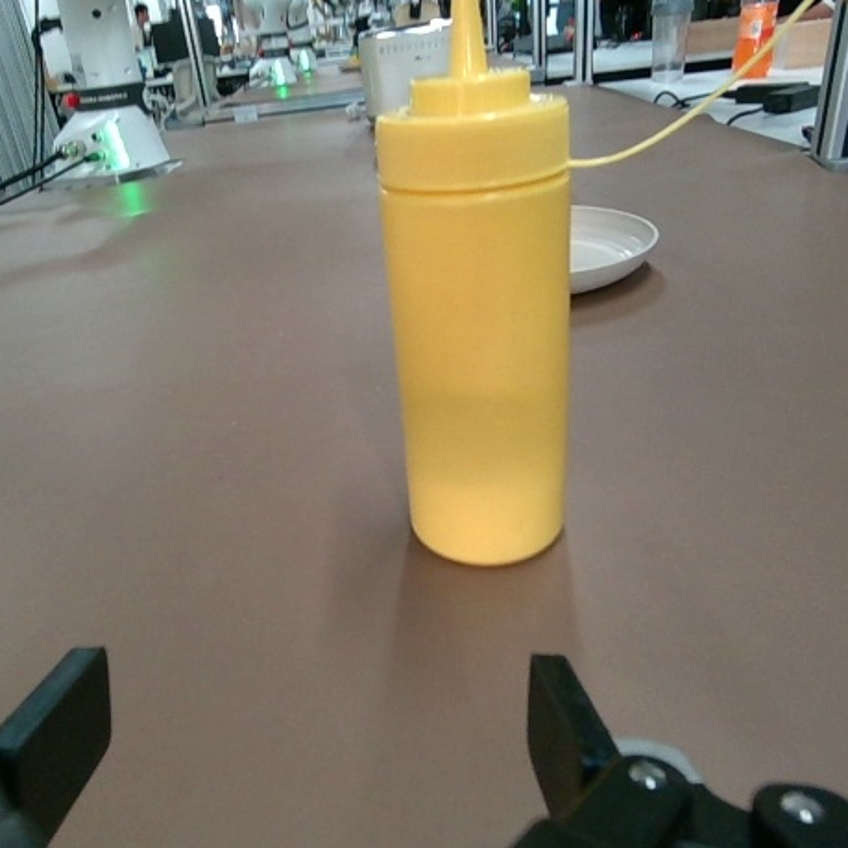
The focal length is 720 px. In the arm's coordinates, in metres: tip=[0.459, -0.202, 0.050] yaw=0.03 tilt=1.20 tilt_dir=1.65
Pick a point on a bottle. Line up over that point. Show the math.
Bottle: pixel (475, 196)
Spot straight below the gripper: (361, 823)
Error right in the picture ≈ 0.053 m
Error up in the picture ≈ 0.091 m
Picture right, in the arm's axes = (cos(yaw), sin(yaw)) = (cos(0.03), sin(0.03)) = (1.000, 0.030)
Picture up, in the arm's axes = (-sin(yaw), cos(yaw)) = (-0.030, 1.000)
Move = error right × picture right + error up × picture up = 0.053 × (1.000, 0.030) + 0.091 × (-0.030, 1.000) = (0.050, 0.093) m
Target = tip + move = (0.459, -0.202) + (0.050, 0.093) = (0.509, -0.109) m
Length of the move = √(0.050² + 0.093²) = 0.106 m
Lined up before the move (within 0.02 m)? 0.106 ≥ 0.02, so no
